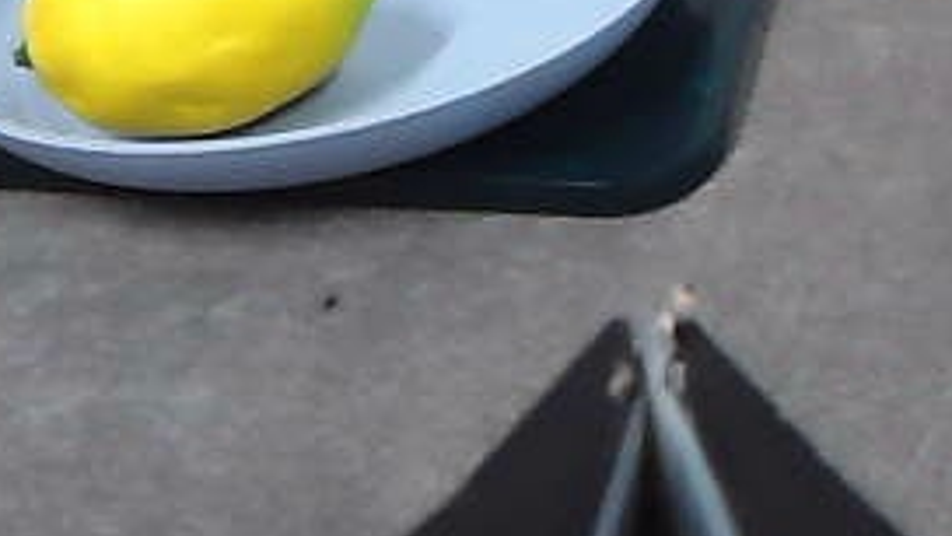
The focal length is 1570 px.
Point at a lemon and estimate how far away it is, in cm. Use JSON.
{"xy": [190, 8], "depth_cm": 34.5}
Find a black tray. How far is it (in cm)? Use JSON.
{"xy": [635, 138], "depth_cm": 36.6}
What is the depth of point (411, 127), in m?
0.342
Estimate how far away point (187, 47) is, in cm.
34.5
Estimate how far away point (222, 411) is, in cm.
31.2
